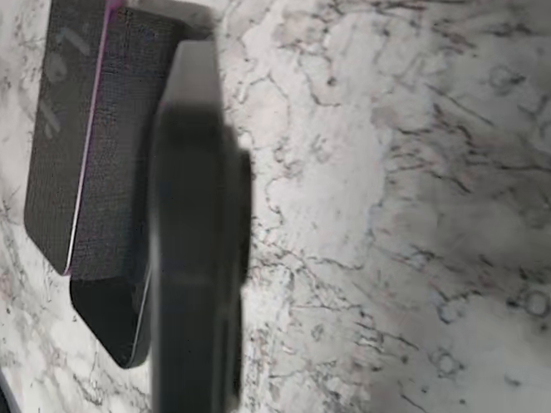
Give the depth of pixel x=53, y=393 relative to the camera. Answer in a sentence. The depth of pixel x=53, y=393 is 313 mm.
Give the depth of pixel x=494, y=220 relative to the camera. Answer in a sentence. The depth of pixel x=494, y=220 is 146 mm.
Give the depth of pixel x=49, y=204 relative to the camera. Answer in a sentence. The depth of pixel x=49, y=204 is 301 mm.
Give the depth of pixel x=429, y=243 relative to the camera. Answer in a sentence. The depth of pixel x=429, y=243 is 157 mm.
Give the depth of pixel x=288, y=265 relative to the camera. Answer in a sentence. The depth of pixel x=288, y=265 is 190 mm.
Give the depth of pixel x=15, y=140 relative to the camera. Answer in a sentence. The depth of pixel x=15, y=140 is 357 mm.
